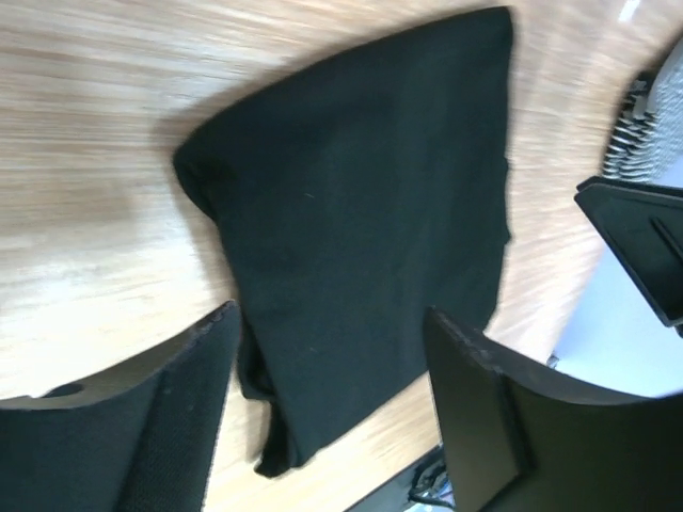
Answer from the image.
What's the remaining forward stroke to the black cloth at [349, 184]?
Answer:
0.070m
